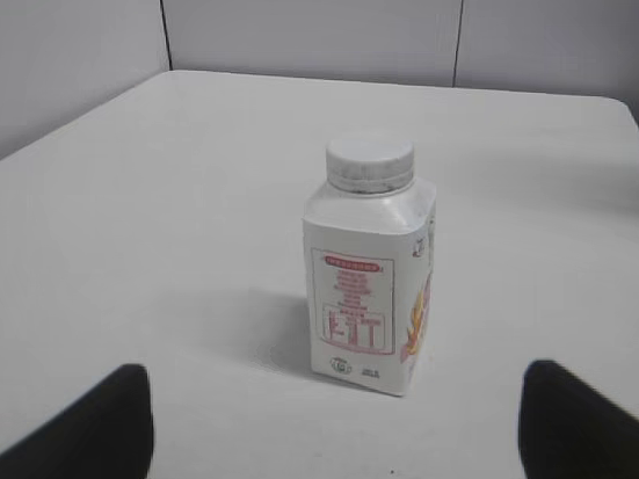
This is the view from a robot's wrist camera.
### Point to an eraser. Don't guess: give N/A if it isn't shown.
N/A

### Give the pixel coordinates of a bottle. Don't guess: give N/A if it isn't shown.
<369, 294>

